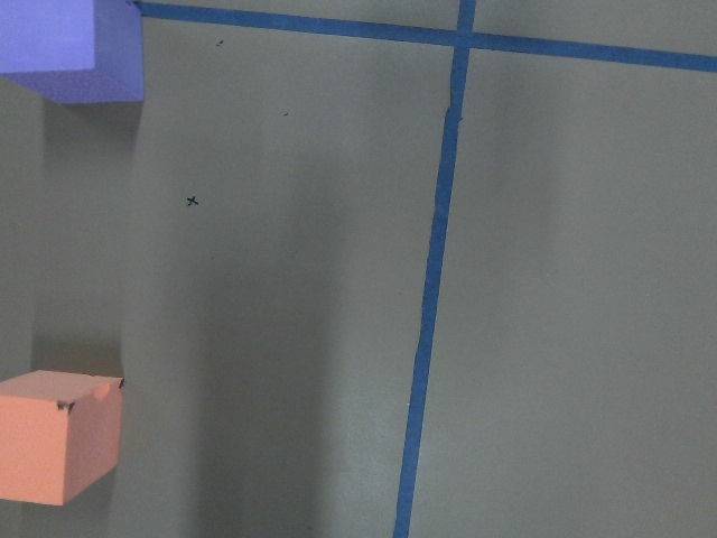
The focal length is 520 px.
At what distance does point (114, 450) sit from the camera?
0.344 meters

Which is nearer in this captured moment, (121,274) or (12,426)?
(12,426)

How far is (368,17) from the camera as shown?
1.106 feet

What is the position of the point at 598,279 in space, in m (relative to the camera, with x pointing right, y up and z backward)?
(0.154, -0.008, -0.334)

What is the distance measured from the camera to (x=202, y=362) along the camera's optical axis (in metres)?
0.347

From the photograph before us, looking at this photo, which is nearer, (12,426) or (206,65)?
(12,426)

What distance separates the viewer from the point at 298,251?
0.342 meters

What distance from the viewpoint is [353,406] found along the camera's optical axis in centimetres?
34.3

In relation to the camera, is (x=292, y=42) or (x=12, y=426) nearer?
(x=12, y=426)

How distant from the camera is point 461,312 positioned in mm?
338

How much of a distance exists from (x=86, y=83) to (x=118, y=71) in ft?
0.064

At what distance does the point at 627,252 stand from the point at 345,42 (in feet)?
0.747

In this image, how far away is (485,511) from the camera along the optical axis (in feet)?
1.116

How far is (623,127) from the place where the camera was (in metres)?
0.331

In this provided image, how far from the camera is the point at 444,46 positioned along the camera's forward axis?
33.5cm

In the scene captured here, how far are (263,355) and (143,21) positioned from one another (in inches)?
9.30

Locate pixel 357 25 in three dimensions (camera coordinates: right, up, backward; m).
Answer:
(-0.001, 0.158, -0.337)

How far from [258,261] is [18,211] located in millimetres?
168

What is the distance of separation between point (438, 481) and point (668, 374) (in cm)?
16.4

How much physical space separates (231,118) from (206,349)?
0.506 feet

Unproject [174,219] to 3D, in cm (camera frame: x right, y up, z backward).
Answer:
(-12.4, 3.2, -34.6)
